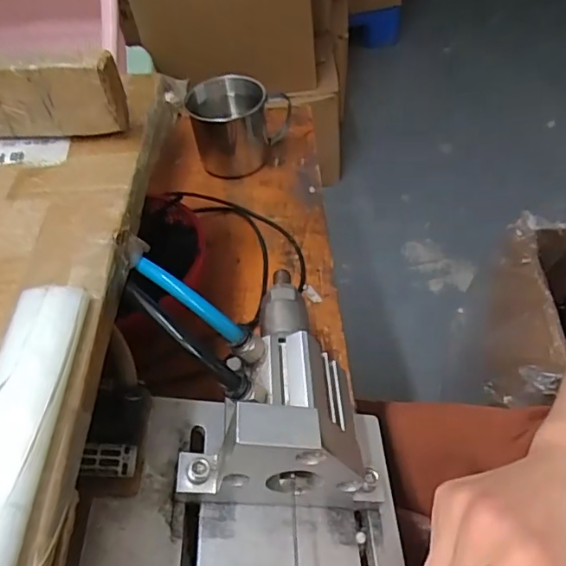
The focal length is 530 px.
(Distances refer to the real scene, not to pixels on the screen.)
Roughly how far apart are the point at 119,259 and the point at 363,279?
1.170 meters

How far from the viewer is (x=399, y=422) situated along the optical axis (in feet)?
1.614

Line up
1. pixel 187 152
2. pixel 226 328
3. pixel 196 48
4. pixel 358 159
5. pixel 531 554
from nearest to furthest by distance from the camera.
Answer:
pixel 531 554 → pixel 226 328 → pixel 187 152 → pixel 196 48 → pixel 358 159

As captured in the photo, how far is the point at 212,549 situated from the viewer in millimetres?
253

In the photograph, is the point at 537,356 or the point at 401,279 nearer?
the point at 537,356

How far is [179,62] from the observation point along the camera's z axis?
1625mm

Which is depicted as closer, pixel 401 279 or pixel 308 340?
pixel 308 340

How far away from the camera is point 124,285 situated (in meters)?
0.252

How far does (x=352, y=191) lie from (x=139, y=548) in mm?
1462

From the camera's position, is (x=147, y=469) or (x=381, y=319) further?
(x=381, y=319)

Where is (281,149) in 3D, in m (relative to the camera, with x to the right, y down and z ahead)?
(-0.001, -0.137, 0.540)

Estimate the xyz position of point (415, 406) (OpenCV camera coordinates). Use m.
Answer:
(0.129, 0.119, 0.512)

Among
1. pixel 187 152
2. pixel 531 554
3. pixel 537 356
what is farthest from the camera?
pixel 537 356

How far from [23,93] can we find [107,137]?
4.7cm

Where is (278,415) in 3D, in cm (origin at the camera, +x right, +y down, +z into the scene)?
(-0.2, 5.8, 23.2)

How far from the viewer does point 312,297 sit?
408 mm

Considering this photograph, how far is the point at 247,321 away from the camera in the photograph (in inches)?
15.98

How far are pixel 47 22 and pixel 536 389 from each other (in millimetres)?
689

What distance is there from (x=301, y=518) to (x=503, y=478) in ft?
0.340

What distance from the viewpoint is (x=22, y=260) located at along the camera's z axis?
246mm

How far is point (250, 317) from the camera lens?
407 mm

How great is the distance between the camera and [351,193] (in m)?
1.616

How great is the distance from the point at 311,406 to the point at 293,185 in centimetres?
29.5
